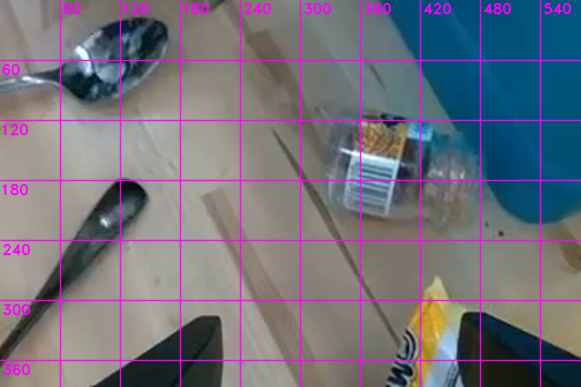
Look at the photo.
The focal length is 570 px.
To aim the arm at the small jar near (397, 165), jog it 0.027m to the right and 0.010m up.
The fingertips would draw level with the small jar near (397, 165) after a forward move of 0.115m.
